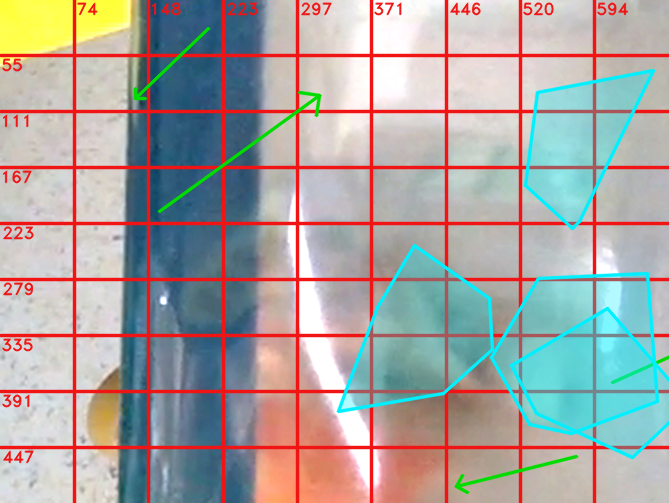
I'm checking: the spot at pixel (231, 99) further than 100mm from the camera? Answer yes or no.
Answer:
no
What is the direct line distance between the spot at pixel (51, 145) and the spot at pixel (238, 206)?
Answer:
approximately 474mm
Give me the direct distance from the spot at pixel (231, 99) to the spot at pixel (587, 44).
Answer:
approximately 25mm
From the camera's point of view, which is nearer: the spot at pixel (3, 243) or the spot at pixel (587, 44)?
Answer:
the spot at pixel (587, 44)
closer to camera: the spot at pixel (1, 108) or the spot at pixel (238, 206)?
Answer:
the spot at pixel (238, 206)
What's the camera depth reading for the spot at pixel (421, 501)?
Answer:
approximately 55mm
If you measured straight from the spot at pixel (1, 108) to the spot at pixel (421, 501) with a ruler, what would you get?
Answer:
approximately 532mm
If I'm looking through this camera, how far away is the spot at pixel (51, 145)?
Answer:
approximately 508mm
